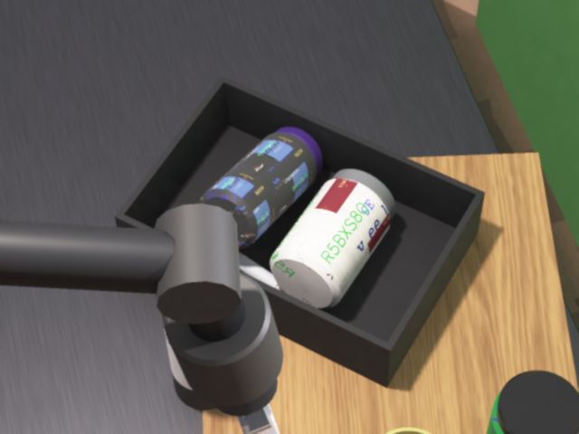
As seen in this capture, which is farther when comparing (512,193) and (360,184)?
(512,193)

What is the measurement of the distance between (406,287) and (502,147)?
40.36 inches

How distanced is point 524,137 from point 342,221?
1106 mm

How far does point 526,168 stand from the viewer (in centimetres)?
150.1

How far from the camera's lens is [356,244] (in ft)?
4.49

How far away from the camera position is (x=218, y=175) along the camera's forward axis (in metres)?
1.50

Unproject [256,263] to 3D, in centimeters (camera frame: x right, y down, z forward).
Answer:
(-3.3, 4.6, 142.4)

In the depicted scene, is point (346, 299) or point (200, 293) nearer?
point (200, 293)

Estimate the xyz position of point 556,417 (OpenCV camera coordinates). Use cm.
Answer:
(22.3, 16.7, 119.7)

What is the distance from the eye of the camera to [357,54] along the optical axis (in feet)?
5.21

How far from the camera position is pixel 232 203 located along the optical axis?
4.452 feet

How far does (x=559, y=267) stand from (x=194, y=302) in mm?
1464

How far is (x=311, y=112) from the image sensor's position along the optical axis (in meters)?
1.55

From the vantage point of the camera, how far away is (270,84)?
1.57 m

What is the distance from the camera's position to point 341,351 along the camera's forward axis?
135.2cm

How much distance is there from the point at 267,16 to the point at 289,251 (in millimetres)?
377

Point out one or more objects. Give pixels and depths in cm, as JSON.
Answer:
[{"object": "jar", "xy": [333, 239], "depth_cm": 135.5}]
